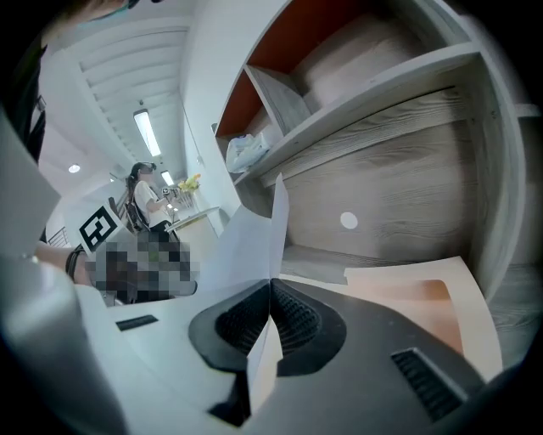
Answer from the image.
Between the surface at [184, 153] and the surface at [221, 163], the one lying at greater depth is the surface at [184, 153].
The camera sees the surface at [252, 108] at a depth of 350 millimeters.
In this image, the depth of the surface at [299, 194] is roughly 419 millimeters.
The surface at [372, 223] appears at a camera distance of 262 millimeters.
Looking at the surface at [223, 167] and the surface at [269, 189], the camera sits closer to the surface at [269, 189].
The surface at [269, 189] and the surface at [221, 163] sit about 581 millimeters from each other.
